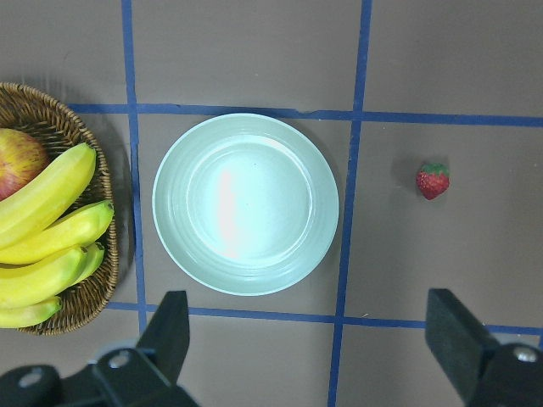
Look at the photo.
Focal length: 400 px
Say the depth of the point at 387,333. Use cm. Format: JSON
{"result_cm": 47.1}
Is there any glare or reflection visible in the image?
Yes, a bright, slightly pinkish reflection shows on the middle of the plate.
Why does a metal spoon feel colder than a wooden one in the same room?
Metal conducts heat away from your hand faster than wood does, so it feels colder.
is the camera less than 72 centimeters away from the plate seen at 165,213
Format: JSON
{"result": true}
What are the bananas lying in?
The bananas are lying in a brown woven basket.
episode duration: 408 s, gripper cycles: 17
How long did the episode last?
408 s
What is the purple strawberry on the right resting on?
The strawberry is red, not purple, and it rests on the grey surface marked with blue lines.
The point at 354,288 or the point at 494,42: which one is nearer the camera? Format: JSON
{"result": "point at 494,42"}
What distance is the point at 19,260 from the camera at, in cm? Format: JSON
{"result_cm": 40.6}
